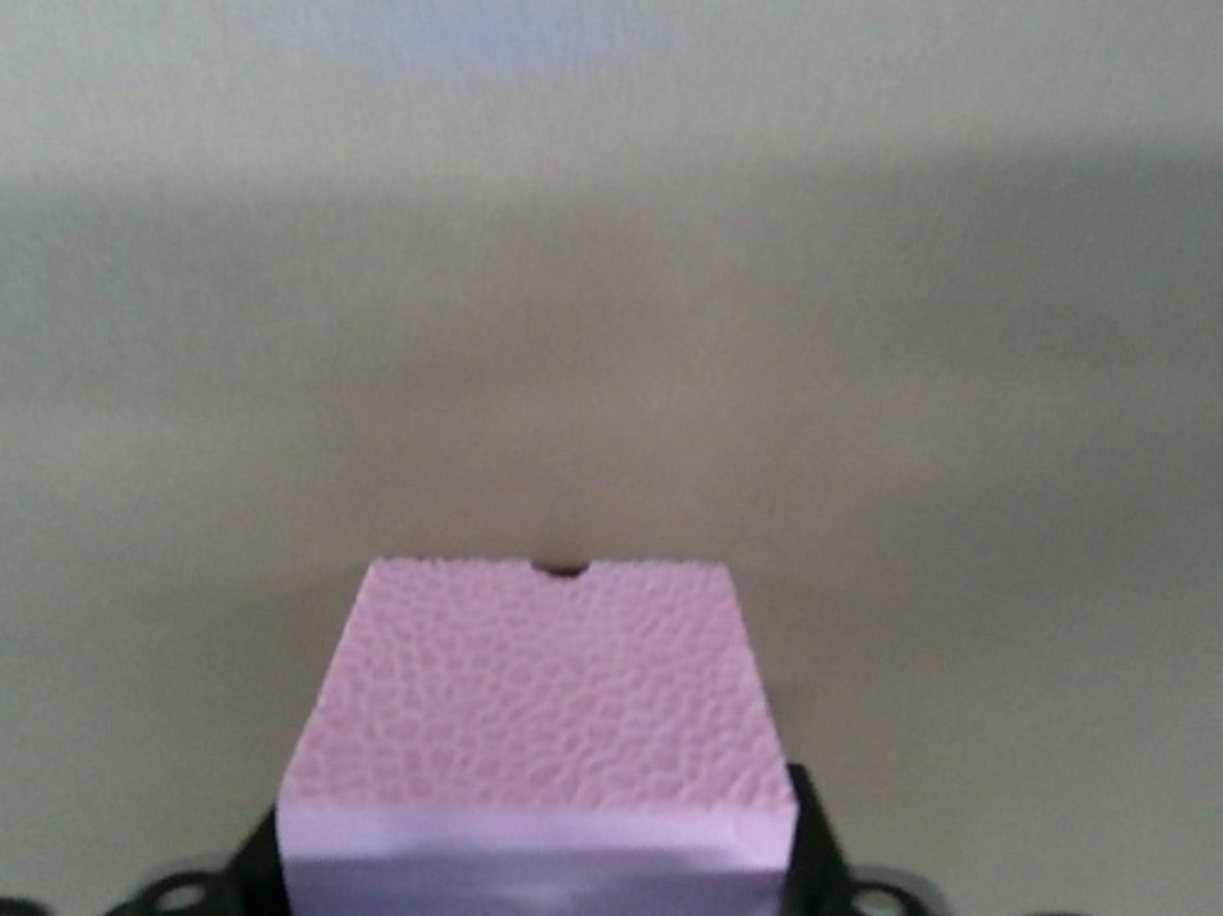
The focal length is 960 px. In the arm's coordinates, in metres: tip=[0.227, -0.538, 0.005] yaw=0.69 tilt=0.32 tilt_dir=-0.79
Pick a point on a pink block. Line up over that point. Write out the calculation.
Pink block: at (534, 720)
Going straight down, the gripper lands at: (558, 776)
Gap right in the image ~ 0.000 m
Gap up in the image ~ 0.045 m
Image right, in the arm's axes = (cos(yaw), sin(yaw)) = (cos(0.69), sin(0.69)) = (0.771, 0.637)
Image up, in the arm's axes = (-sin(yaw), cos(yaw)) = (-0.637, 0.771)
Move = gap right * image right + gap up * image up = 0.000 * (0.771, 0.637) + 0.045 * (-0.637, 0.771) = (-0.029, 0.035) m
Goal = tip + move = (0.227, -0.538) + (-0.029, 0.035) = (0.198, -0.503) m
Length of the move = sqrt((-0.029)**2 + 0.035**2) = 0.045 m
Lined up already (within 0.02 m)? 0.045 >= 0.02, so no
